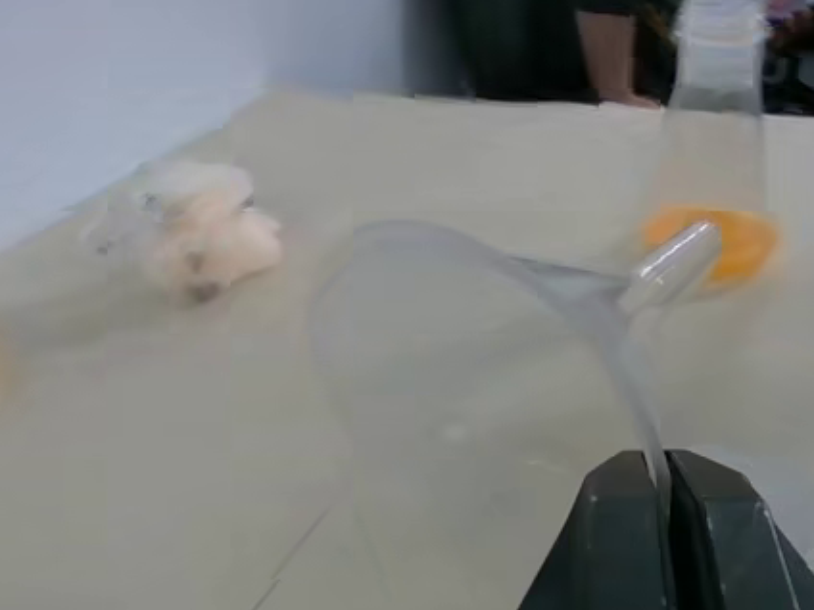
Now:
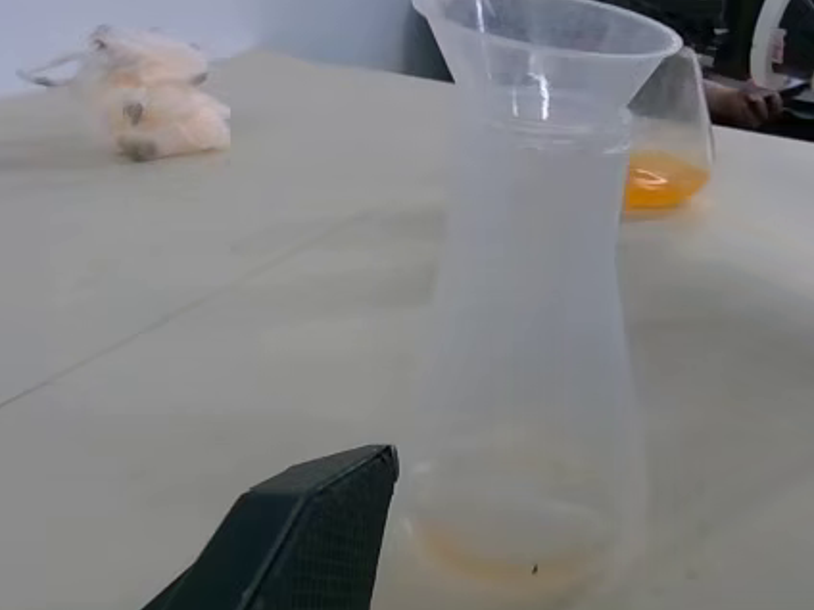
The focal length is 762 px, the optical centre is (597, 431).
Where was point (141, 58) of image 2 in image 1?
[191, 200]
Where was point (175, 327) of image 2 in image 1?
[295, 521]
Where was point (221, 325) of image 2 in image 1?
[335, 510]
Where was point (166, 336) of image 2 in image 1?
[290, 535]
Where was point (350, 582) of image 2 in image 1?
on the gripper
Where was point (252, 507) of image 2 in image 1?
on the gripper
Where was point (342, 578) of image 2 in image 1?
on the gripper
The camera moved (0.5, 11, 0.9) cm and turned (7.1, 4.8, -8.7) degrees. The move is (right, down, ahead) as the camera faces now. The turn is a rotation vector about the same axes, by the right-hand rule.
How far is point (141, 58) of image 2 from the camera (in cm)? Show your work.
In image 1: (191, 200)
Lens distortion: too large to triangulate
Depth by eye ≈ 49.0 cm
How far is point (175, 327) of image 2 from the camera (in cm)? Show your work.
In image 1: (295, 521)
Lens distortion: small
Without the rotation = (295, 521) rotated by (-7.1, -4.8, 8.7) degrees = (193, 569)
Disparity in y = 569 − 327 = 242 px
Pixels from centre = 569 − 431 = 138 px
Depth = (focal length × move down − pixels from centre × move ahead) ÷ disparity = (762 × 11 − 138 × 0.9) ÷ 242 = (8382 − 124.2) ÷ 242 = 8257.8 ÷ 242 = 34.1 cm
